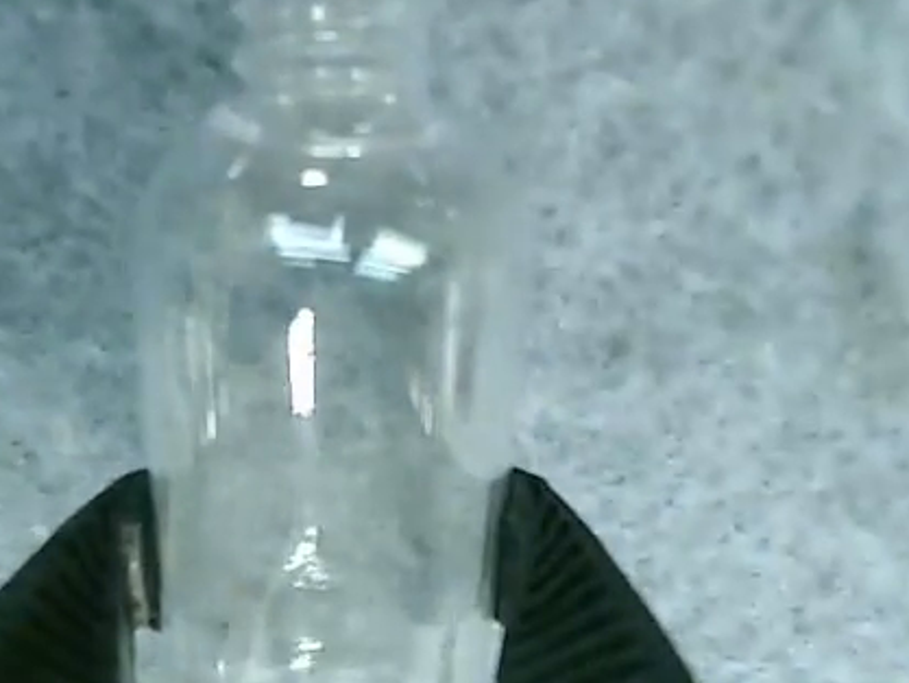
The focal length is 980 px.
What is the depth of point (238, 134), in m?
0.112
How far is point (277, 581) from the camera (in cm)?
13.3
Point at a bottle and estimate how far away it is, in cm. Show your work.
Location: (330, 271)
Edge pixels: (142, 387), (513, 387)
Span in the image = 513 - 142 = 371 px
Actual span ~ 4.8 cm
Distance = focal length * actual span / span in the image = 980 * 4.8 / 371 = 12.7 cm
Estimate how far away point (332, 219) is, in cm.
11.4
